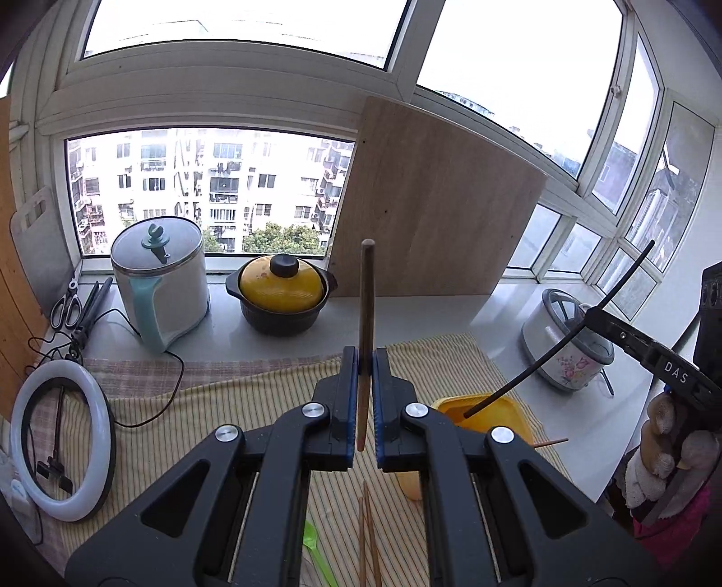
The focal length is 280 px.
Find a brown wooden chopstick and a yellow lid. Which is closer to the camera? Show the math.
Brown wooden chopstick: at (367, 496), depth ~ 29.0 cm
Yellow lid: at (282, 284), depth ~ 44.0 cm
Compare the depths: 29.0 < 44.0
Answer: brown wooden chopstick
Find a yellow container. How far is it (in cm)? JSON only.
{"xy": [505, 412], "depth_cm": 31.2}
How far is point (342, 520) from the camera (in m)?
0.256
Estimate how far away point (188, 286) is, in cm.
36.6
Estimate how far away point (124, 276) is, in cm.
28.1
